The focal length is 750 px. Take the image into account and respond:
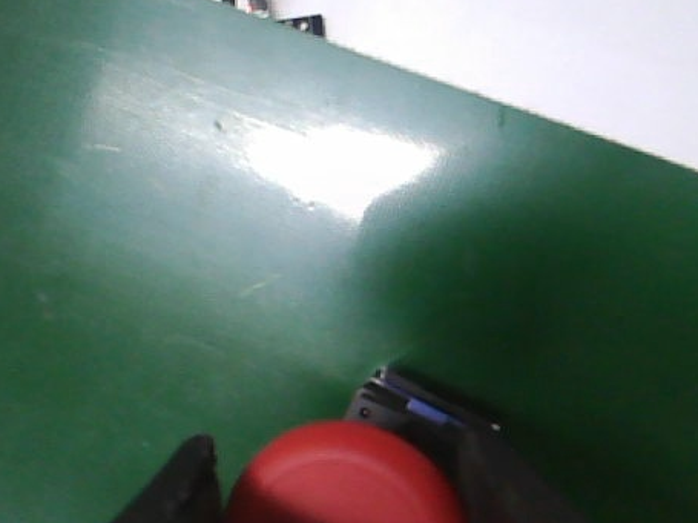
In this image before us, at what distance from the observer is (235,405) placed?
0.19 metres

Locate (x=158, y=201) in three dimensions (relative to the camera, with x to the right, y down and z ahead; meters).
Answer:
(-0.047, -0.015, 0.188)

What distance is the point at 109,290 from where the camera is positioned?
19.0 cm

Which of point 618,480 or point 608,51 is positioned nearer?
point 618,480

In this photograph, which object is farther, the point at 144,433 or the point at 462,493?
the point at 144,433

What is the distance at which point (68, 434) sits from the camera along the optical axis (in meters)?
0.19

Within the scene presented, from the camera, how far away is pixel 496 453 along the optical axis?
103mm

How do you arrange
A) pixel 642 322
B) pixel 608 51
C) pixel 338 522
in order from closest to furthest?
pixel 338 522 → pixel 642 322 → pixel 608 51

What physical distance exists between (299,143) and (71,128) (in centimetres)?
5.8

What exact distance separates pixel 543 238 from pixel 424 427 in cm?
7.1

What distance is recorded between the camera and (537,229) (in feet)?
0.58

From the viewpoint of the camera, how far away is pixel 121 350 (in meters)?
0.19

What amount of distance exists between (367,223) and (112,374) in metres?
0.07

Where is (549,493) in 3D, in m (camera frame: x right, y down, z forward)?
(0.024, 0.028, 0.092)

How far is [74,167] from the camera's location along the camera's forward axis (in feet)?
0.62

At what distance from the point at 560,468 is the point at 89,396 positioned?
0.12 metres

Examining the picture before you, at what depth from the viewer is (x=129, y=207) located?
0.19m

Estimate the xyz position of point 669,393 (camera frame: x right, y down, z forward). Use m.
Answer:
(0.074, 0.030, 0.175)

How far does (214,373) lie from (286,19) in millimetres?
127

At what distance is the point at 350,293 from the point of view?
183 millimetres

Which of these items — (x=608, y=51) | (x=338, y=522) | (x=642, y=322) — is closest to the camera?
(x=338, y=522)

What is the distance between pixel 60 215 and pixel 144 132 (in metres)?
0.03

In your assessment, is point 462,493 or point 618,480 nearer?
point 462,493
